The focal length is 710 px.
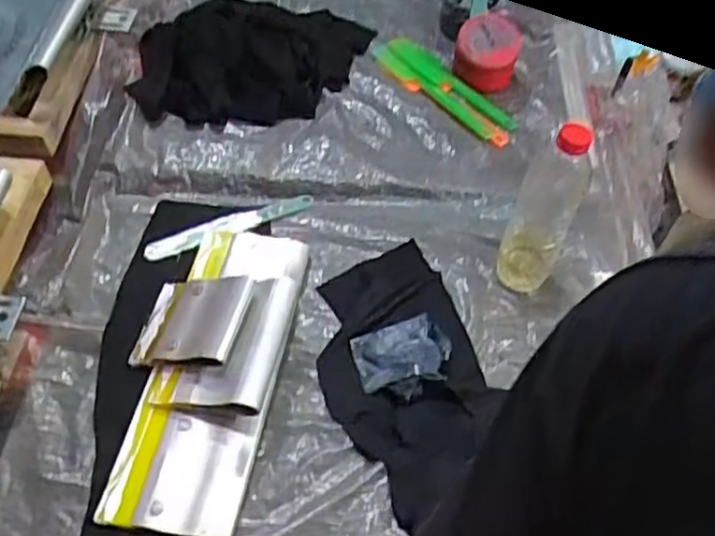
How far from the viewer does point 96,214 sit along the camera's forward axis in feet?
2.904

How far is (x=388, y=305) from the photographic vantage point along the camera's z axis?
813mm

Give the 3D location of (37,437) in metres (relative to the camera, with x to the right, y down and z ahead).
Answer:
(-0.324, 0.171, 0.719)

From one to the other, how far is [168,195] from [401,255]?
317 mm

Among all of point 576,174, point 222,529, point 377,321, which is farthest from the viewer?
point 377,321

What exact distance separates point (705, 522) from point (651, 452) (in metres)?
0.028

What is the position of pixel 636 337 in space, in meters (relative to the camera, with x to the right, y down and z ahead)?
(0.105, 0.026, 0.267)

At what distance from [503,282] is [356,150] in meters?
0.271

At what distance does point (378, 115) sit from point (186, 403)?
0.475 meters

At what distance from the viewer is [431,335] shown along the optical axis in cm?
78.4

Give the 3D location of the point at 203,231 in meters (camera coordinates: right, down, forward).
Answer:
(-0.189, -0.044, 0.873)

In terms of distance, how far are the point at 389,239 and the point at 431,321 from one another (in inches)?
5.01

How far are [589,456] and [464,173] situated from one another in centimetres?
69.0

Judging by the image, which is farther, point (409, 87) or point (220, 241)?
point (409, 87)

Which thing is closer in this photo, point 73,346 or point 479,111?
point 73,346

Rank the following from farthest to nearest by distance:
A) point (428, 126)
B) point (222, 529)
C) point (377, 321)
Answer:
point (428, 126)
point (377, 321)
point (222, 529)

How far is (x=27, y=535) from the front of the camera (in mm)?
660

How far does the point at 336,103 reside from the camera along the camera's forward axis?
1001 millimetres

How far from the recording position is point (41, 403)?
740mm

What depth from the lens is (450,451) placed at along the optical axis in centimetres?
71.0

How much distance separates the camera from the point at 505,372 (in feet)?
2.522

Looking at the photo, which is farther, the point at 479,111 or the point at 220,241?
the point at 479,111

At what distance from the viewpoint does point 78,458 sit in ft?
2.314
